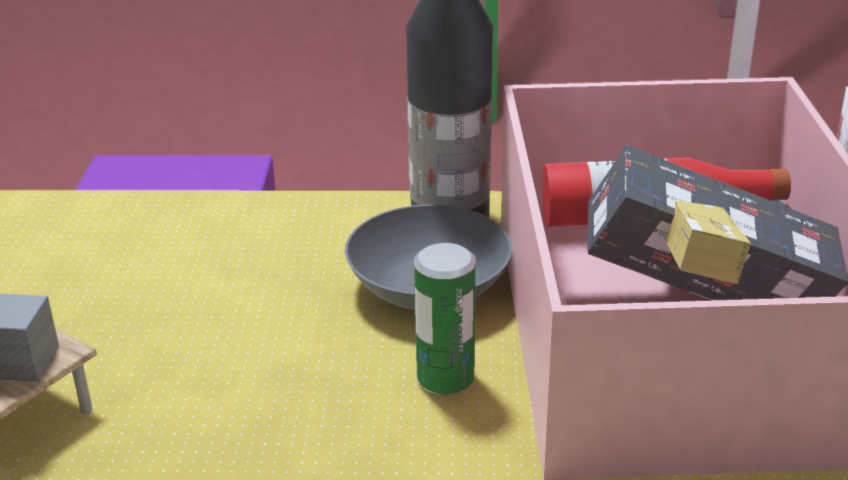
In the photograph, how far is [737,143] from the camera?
1.251m

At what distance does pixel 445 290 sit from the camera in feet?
3.260

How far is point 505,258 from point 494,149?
7.018ft

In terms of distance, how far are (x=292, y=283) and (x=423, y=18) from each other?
0.988ft

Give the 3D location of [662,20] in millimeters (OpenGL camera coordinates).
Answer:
(827, 761, -4078)

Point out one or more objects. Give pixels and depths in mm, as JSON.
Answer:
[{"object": "box", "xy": [771, 228], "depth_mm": 1014}, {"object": "bowl", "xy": [417, 229], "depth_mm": 1249}]

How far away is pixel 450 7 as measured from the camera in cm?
114.9

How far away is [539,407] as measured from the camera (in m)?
0.981

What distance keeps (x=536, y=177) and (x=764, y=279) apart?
0.322m

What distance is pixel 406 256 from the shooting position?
4.064 ft

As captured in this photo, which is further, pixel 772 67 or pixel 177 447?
pixel 772 67

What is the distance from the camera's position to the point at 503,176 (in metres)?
1.252

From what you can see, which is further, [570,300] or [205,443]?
[570,300]

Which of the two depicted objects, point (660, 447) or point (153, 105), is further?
point (153, 105)

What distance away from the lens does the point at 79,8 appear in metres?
4.262

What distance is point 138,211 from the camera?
1.344m

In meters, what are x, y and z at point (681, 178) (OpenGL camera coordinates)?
(0.222, 0.053, -1.016)

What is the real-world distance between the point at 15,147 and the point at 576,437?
108.50 inches
